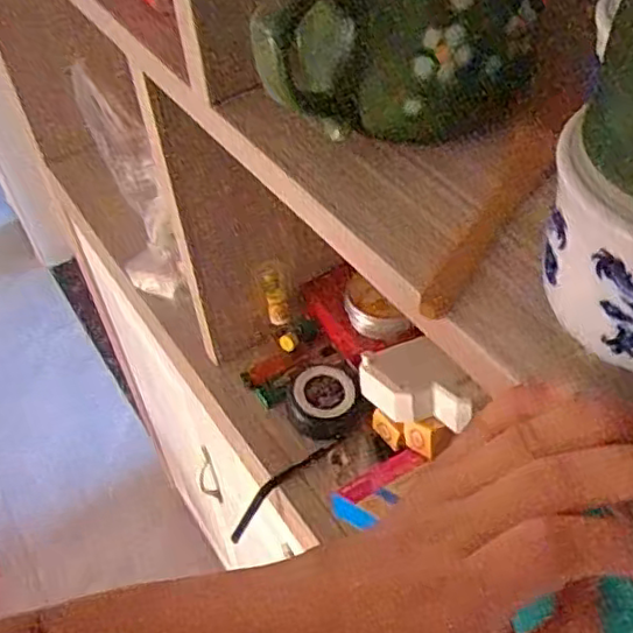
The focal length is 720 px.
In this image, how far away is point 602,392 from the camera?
23.2cm

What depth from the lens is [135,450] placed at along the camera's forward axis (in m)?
1.86

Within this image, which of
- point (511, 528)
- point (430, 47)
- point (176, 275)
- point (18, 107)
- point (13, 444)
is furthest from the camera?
point (13, 444)

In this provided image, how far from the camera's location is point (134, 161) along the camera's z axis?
0.71 meters

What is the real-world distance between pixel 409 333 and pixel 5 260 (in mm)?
1678

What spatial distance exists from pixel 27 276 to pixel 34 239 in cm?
20.9

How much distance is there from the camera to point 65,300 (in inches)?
78.49

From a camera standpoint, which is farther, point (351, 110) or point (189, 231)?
point (189, 231)

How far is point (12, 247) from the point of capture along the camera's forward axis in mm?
2046

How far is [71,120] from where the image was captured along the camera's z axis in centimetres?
85.5

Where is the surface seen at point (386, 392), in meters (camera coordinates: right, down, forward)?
(0.057, 0.062, 0.592)

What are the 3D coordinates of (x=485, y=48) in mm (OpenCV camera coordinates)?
(70, -110, 299)

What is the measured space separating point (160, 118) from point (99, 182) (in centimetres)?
46.7

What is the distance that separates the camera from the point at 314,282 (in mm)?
627

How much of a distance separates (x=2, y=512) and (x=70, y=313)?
0.54 meters

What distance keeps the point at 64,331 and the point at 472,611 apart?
1.87m

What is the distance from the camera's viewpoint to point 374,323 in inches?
24.47

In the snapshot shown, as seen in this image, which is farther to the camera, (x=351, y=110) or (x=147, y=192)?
(x=147, y=192)

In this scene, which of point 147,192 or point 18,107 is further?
point 18,107

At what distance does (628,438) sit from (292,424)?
420 mm

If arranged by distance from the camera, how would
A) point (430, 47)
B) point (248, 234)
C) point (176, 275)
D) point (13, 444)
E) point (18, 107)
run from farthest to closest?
point (13, 444) > point (18, 107) > point (176, 275) > point (248, 234) > point (430, 47)

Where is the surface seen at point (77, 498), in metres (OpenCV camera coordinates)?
(-0.606, 0.461, 1.824)

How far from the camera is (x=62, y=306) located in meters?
1.98
